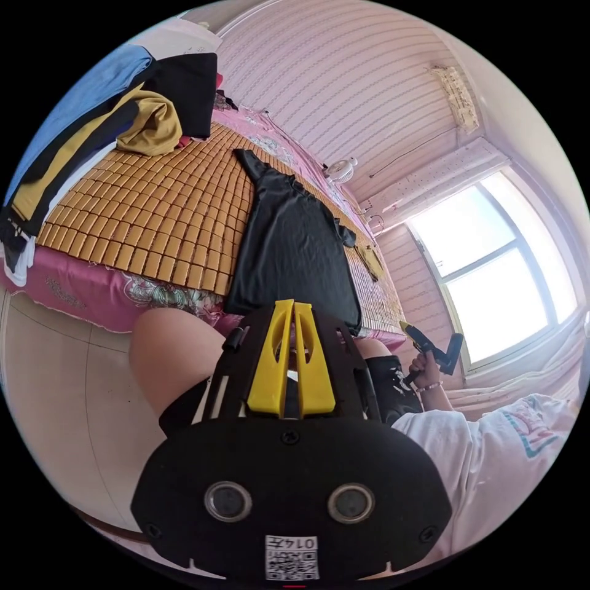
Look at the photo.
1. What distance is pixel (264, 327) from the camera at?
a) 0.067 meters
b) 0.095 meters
b
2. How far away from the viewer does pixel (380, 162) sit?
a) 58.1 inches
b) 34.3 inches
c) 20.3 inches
a
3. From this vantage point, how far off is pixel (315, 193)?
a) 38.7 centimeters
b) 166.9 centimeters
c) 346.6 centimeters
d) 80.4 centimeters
d
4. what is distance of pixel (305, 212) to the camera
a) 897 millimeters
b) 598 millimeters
b
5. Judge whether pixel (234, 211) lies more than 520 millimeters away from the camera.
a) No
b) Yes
a
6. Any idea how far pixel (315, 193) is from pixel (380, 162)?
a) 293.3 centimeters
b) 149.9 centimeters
b
